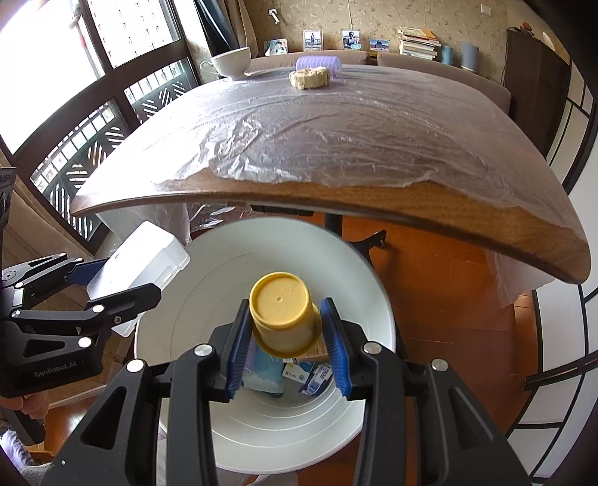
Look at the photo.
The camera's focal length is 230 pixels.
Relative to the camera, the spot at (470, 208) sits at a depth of 112 mm.
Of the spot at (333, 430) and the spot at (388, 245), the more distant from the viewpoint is the spot at (388, 245).
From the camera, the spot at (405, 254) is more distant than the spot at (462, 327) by 236 mm.
